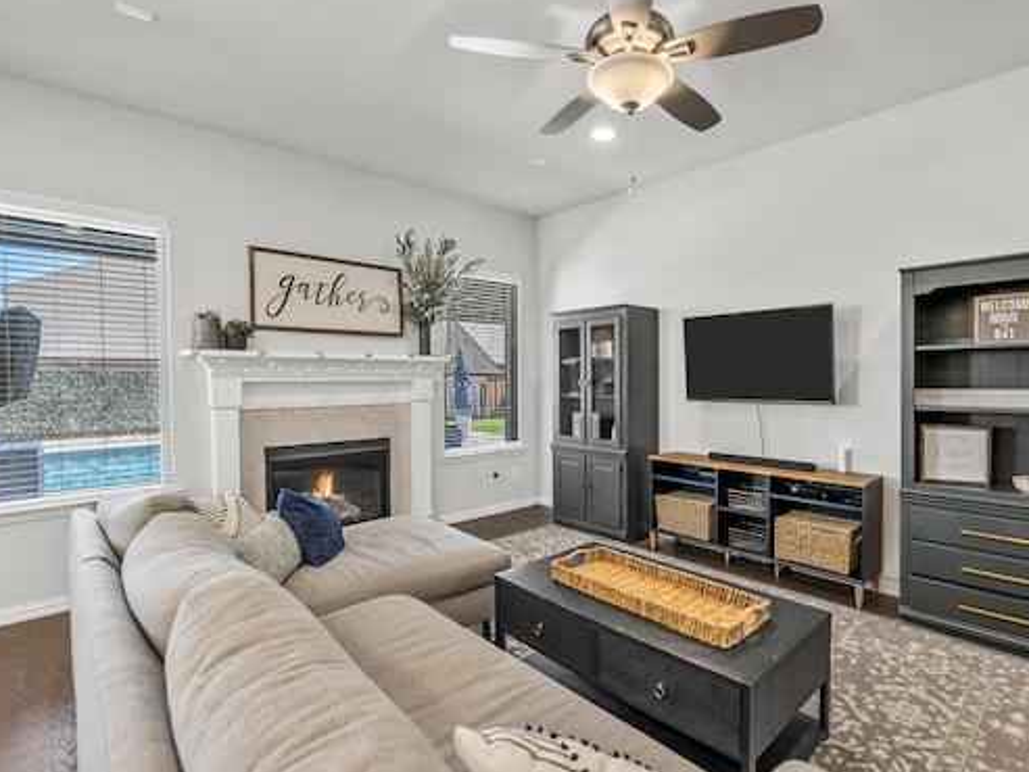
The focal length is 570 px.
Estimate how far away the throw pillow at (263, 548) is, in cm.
240.5
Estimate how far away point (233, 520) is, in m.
2.674
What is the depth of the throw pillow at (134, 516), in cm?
204.1
